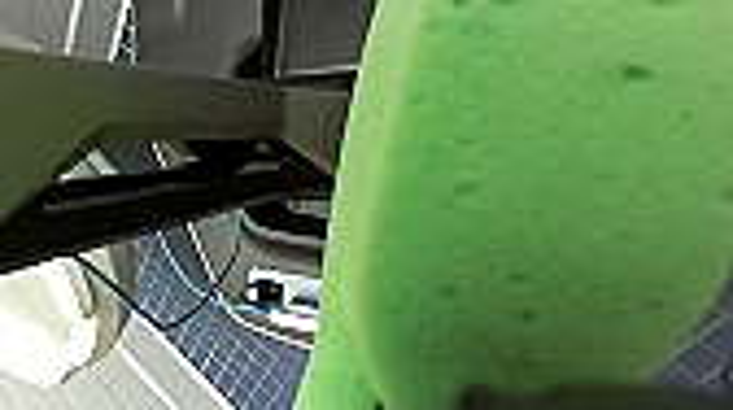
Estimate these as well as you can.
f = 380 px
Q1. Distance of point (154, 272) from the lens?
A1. 107.0 cm

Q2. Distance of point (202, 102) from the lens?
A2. 18.2 cm

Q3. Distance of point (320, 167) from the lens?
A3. 28.1 cm

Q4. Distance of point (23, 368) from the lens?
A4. 60.2 cm

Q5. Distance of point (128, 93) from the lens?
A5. 14.8 cm

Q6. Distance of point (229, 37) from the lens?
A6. 47.3 cm

